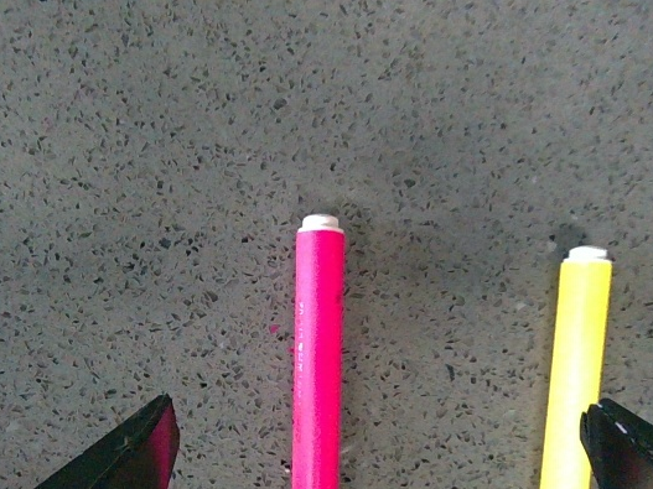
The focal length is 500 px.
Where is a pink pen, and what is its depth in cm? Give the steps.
Position in the image: (321, 239)
Endpoints: (294, 403), (340, 404)
Apparent size = √((340 − 294)² + (404 − 403)²) = 46 px
True size ≈ 1.4 cm
Distance = focal length × true size ÷ apparent size = 500 × 1.4 ÷ 46 = 15.2 cm
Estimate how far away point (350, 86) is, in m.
0.166
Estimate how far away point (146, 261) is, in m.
0.163
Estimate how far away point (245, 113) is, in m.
0.165
